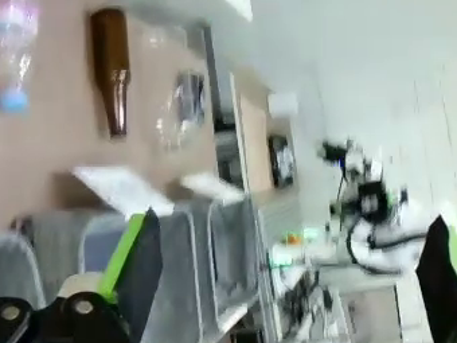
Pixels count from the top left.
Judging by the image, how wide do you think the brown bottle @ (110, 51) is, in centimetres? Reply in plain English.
In reality, the brown bottle @ (110, 51) is 5.3 cm wide.
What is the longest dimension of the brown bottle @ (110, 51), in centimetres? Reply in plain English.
Judging from the image, the brown bottle @ (110, 51) is about 19.3 cm long.
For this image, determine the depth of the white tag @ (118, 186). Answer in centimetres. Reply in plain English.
The distance from the camera to the white tag @ (118, 186) is 60.6 cm.
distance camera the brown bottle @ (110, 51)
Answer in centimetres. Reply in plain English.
The estimated depth of the brown bottle @ (110, 51) from the camera is 69.6 cm.
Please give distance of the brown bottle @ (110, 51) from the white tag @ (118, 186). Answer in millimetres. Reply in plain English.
The brown bottle @ (110, 51) and the white tag @ (118, 186) are 209 mm apart.
